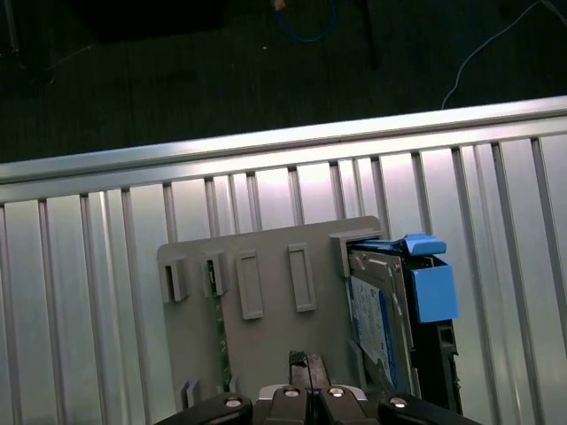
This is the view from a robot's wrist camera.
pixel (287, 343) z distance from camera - 313 mm
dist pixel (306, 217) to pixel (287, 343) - 116 mm
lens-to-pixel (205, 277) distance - 299 mm
